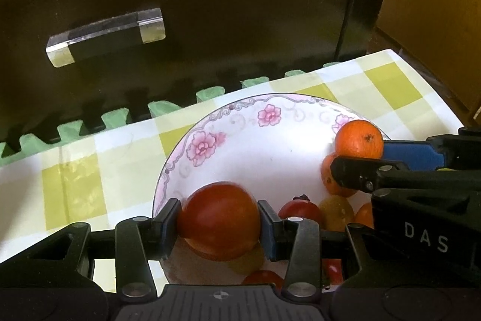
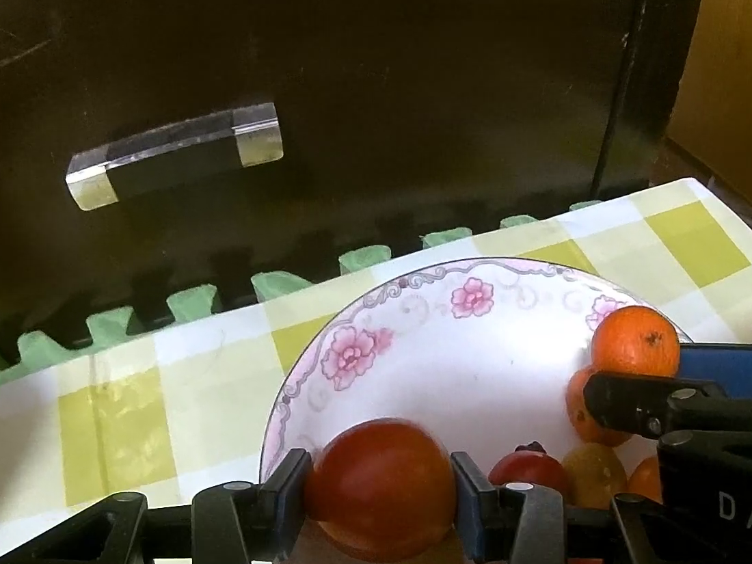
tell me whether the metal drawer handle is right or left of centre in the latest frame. left
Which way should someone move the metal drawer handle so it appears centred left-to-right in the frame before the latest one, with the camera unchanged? right
